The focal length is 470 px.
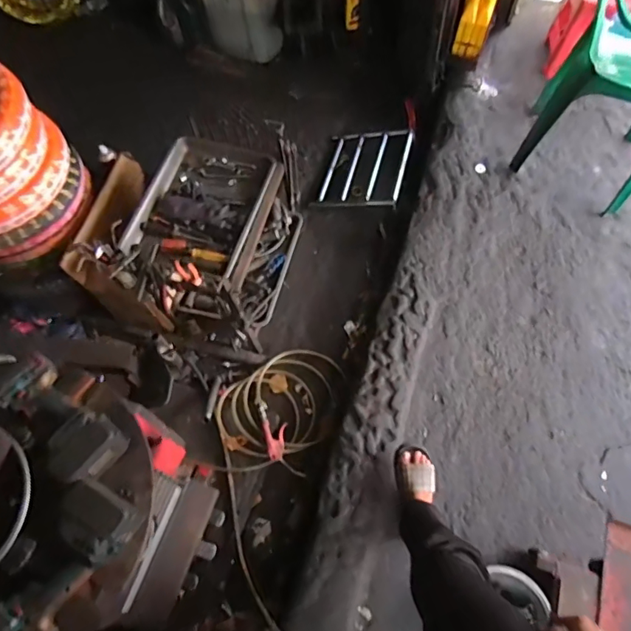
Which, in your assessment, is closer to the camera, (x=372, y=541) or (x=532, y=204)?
(x=372, y=541)

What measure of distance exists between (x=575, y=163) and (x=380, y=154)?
2.572 feet

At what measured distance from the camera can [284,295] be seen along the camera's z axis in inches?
72.90

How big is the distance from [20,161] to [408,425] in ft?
4.28

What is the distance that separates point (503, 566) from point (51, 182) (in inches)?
65.20

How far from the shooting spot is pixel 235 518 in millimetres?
1384

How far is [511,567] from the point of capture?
3.767 feet

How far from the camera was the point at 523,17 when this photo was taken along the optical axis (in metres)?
2.16

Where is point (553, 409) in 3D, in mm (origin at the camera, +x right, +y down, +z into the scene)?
(761, 305, 1418)

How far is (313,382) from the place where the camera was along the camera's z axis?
1.65m

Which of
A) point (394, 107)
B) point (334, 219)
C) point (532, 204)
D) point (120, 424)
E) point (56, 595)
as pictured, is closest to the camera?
point (56, 595)

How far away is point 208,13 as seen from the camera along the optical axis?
2.24m

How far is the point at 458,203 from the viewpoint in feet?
5.80

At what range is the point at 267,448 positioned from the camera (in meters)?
1.47

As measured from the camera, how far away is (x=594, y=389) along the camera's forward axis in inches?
55.83

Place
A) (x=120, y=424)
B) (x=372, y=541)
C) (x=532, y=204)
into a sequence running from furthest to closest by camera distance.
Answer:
(x=532, y=204) > (x=372, y=541) > (x=120, y=424)

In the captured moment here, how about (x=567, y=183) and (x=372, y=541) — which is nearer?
(x=372, y=541)

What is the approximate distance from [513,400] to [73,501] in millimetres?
1233

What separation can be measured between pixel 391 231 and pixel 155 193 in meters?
0.88

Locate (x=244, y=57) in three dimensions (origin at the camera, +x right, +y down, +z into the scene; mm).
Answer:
(-324, -1202, 2360)

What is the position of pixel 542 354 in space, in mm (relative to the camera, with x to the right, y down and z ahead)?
(757, 137, 1496)

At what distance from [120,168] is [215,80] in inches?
44.07

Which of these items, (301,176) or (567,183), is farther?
(301,176)
